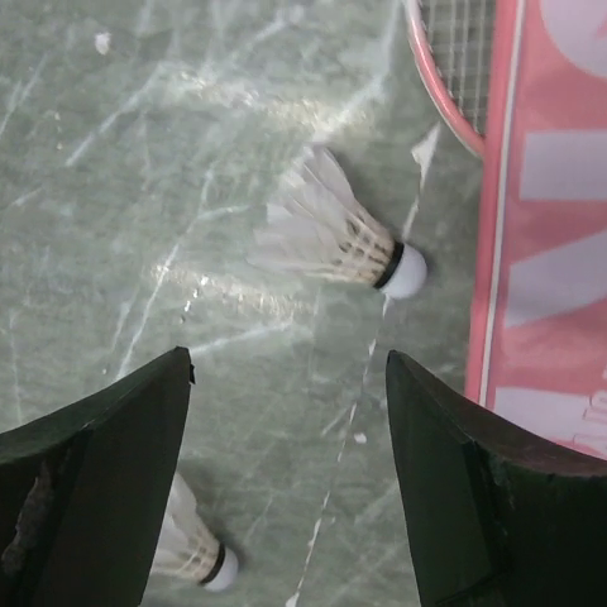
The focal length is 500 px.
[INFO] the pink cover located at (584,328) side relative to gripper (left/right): Right.
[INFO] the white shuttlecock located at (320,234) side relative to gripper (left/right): Right.
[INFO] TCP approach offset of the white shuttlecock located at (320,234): 80 mm.
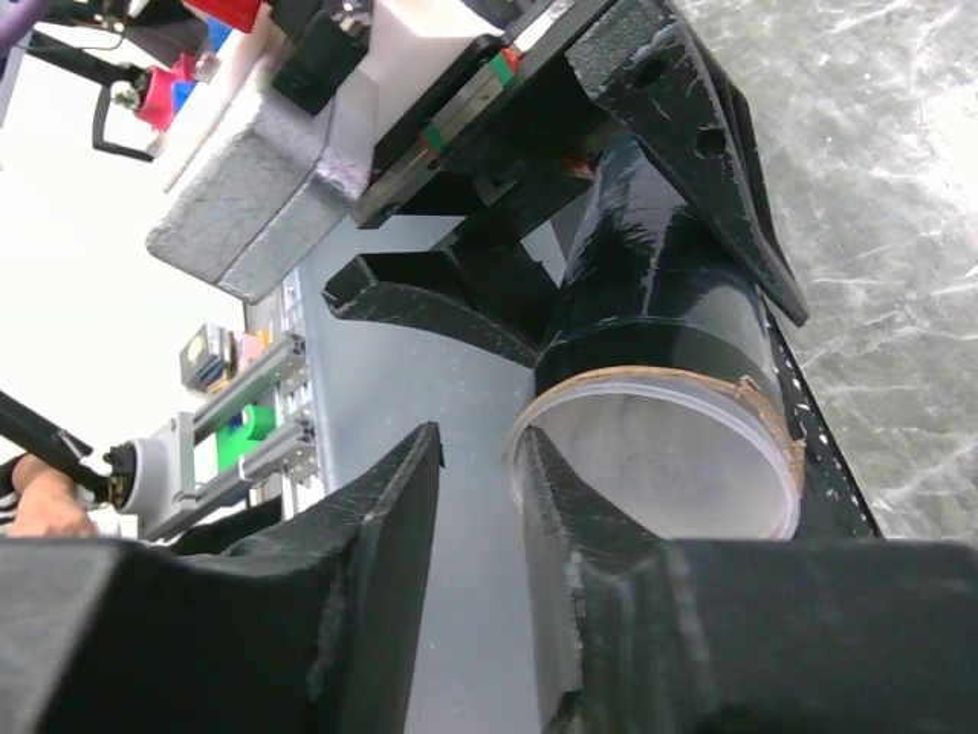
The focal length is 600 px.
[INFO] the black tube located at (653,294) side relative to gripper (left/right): Right.
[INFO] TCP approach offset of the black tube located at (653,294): 28 mm.
